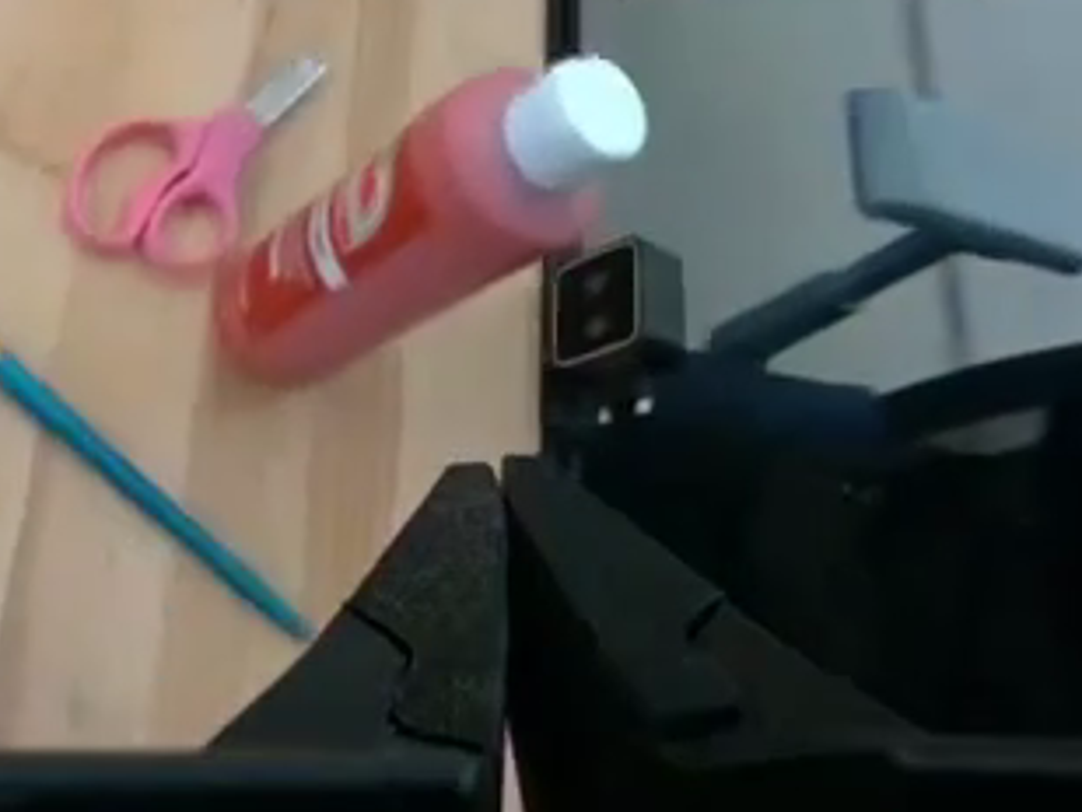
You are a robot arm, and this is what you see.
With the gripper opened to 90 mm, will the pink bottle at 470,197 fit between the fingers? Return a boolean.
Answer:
true
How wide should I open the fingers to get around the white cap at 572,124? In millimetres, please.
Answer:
34 mm or so.
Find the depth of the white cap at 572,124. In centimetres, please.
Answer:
That's 26.1 cm.
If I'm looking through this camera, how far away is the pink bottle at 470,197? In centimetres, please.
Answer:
It's 27.5 cm away.
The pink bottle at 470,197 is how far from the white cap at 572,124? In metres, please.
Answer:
It's about 0.031 m.
